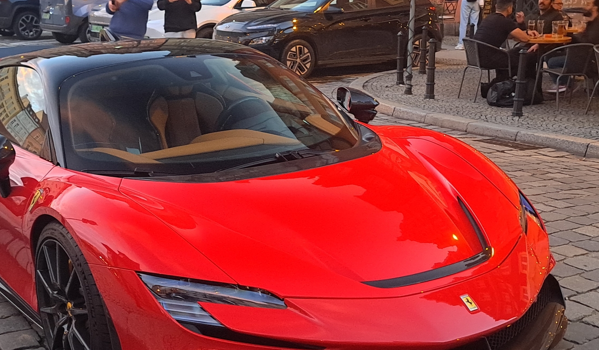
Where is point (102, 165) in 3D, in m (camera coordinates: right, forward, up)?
(-0.84, 3.81, 0.04)

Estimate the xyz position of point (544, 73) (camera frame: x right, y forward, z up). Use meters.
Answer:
(3.39, 12.88, 1.40)

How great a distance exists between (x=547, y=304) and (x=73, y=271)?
1887mm

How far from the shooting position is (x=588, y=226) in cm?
608

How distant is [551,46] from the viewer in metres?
11.6

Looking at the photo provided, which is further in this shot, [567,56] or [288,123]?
[567,56]

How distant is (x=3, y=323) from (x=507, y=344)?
247 cm

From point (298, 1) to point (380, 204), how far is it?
1155 cm

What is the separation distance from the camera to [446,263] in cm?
332

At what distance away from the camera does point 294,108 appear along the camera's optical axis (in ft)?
14.6

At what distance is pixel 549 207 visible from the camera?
21.7 feet

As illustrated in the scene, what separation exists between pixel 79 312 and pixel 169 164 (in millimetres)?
738

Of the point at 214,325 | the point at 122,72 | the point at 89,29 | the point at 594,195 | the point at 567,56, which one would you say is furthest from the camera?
the point at 89,29

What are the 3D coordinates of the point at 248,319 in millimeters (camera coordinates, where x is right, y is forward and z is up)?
(-165, 2926, -470)

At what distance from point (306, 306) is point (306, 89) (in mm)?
1934

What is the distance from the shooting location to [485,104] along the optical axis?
11.4m

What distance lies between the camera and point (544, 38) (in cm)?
1146

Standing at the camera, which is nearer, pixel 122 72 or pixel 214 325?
pixel 214 325

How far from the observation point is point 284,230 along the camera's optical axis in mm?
3316

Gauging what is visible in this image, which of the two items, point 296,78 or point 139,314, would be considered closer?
point 139,314

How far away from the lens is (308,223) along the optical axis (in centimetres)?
338

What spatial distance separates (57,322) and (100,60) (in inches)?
53.3

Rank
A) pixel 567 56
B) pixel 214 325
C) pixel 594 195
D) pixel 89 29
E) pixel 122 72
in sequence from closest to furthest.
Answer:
pixel 214 325
pixel 122 72
pixel 594 195
pixel 567 56
pixel 89 29
